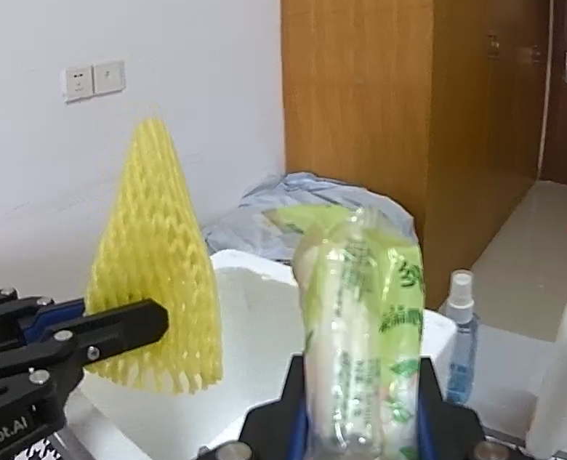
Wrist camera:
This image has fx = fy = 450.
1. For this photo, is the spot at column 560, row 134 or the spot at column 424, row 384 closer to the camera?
The spot at column 424, row 384.
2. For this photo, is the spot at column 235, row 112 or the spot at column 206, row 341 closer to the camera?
The spot at column 206, row 341.
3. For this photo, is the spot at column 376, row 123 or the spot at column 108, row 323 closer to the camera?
The spot at column 108, row 323.
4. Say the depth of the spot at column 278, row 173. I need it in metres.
About 1.73 meters.
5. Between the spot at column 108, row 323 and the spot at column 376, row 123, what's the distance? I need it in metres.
About 1.38 meters.
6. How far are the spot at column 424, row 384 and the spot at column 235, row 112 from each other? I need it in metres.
About 1.47 meters.
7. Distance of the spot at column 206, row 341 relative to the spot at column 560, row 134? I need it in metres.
About 3.79 meters.
